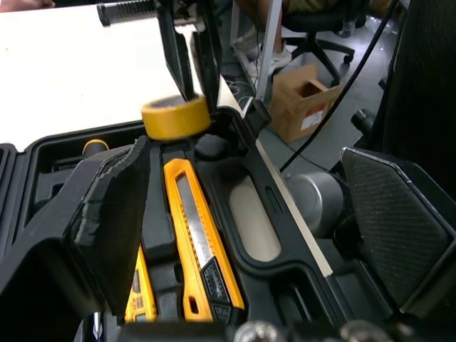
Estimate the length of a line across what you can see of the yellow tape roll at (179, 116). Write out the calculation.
True size ≈ 4.8 cm
Endpoints: (144, 124), (207, 110)
Apparent size = √((207 − 144)² + (124 − 110)²) = 65 px
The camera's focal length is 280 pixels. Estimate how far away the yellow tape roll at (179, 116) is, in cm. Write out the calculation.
Depth = focal length × true size / apparent size = 280 × 4.8 / 65 = 20.7 cm
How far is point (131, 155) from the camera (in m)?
0.08
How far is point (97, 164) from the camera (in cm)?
6.9
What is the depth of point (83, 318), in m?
0.06
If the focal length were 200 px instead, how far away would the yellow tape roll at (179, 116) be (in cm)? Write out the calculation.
Depth = focal length × true size / apparent size = 200 × 4.8 / 65 = 14.8 cm
